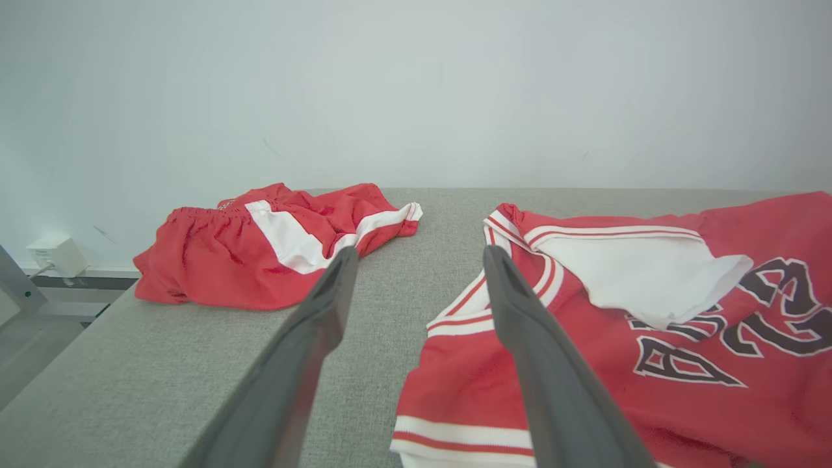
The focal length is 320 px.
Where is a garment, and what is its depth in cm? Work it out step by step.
Location: (241, 255)
Opposite edges: (138, 281), (421, 210)
Size in pixels = sqrt((421 - 138)^2 + (281 - 210)^2) = 292 px
Physical size ≈ 25.7 cm
Depth = focal length * physical size / size in pixels = 320 * 25.7 / 292 = 28.2 cm
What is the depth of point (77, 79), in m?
0.509
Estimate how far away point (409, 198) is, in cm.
39.6
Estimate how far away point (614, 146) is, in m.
0.540
